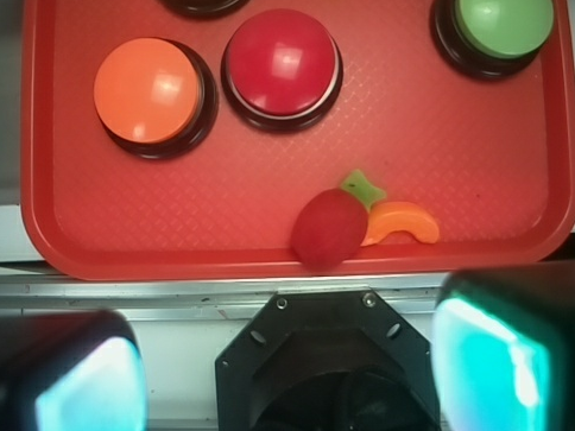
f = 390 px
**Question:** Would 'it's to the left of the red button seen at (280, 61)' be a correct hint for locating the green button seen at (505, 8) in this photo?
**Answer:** no

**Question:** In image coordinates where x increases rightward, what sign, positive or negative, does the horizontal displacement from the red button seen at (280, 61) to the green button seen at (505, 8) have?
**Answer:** positive

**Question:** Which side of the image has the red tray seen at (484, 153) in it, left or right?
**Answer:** right

